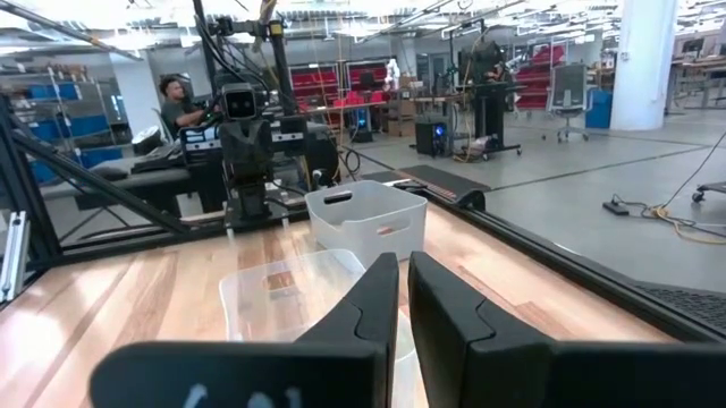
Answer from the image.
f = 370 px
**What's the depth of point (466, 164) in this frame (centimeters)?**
roughly 450.4 cm

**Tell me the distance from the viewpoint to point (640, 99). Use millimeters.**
roughly 4587 mm

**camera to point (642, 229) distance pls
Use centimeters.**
roughly 243.3 cm

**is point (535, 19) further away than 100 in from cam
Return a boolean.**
true

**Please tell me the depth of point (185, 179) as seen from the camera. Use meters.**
roughly 1.030 m

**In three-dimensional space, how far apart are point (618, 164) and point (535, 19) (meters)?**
roughly 2.199 m

